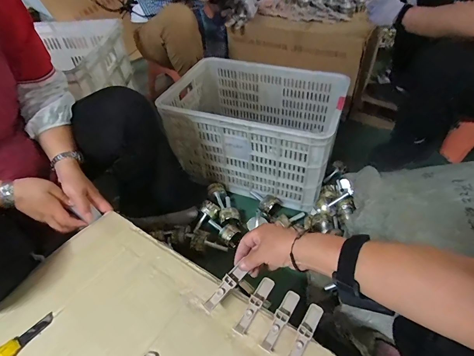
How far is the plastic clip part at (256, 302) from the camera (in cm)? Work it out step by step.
Endpoints: (269, 278), (237, 332)
Physical size ≈ 9.8 cm
Apparent size = sqrt((269 - 237)^2 + (332 - 278)^2) = 63 px
Focal length ≈ 300 px
Depth = focal length * physical size / apparent size = 300 * 9.8 / 63 = 46.7 cm
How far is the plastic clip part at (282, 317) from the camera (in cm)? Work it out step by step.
Endpoints: (294, 292), (264, 349)
Physical size ≈ 9.7 cm
Apparent size = sqrt((294 - 264)^2 + (349 - 292)^2) = 64 px
Depth = focal length * physical size / apparent size = 300 * 9.7 / 64 = 45.5 cm
